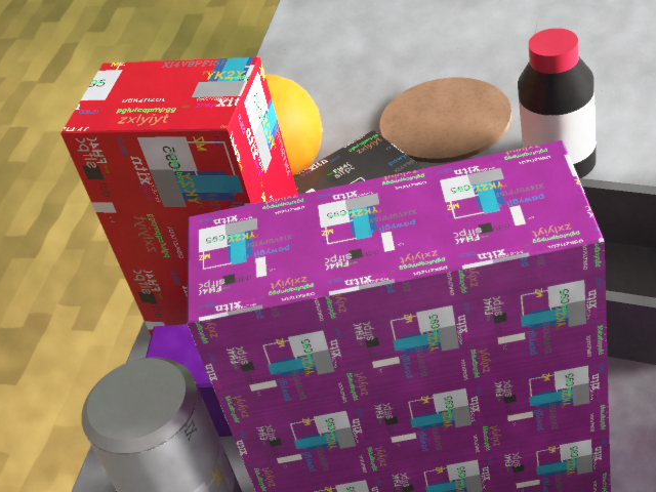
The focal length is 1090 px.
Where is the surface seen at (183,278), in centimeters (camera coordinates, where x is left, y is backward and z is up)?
(8.4, -63.5, -1.9)

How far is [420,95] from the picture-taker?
817mm

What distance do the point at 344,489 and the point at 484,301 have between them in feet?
0.420

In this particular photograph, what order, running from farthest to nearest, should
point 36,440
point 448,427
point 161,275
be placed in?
point 36,440
point 161,275
point 448,427

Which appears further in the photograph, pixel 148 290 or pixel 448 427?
pixel 148 290

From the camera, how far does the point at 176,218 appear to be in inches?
23.65

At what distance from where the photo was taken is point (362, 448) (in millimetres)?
480

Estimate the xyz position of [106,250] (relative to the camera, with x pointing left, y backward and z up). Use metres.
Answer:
(0.446, -2.186, -0.009)

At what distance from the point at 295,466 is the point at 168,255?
18.4 centimetres

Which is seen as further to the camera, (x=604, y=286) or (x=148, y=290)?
(x=148, y=290)

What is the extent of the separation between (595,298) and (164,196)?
10.07 inches

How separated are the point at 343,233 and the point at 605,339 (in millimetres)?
114

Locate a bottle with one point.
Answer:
(559, 97)

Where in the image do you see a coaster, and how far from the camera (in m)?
(446, 119), 0.791 m

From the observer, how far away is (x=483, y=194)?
0.438m

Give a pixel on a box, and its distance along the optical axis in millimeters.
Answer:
(412, 330), 431 millimeters

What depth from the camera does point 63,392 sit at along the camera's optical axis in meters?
1.927

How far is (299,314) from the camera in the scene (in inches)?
16.52

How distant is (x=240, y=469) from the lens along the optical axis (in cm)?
60.5

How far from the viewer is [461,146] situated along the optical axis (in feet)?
2.512
